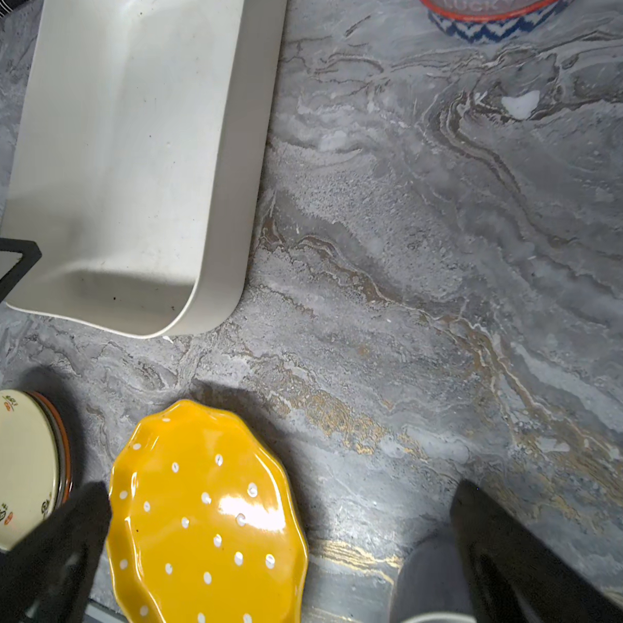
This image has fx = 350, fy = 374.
If the gripper moves 6 inches in the direction it points, is it still short of the orange plate at x=205, y=541, or not? -> No
Is the orange plate at x=205, y=541 on the left or right of the gripper as seen in the photo? -> Left
how much up/down does the arm need to go, in the end effector's frame, to face the orange plate at x=205, y=541 straight on
(in inches) -> 8.1 inches down
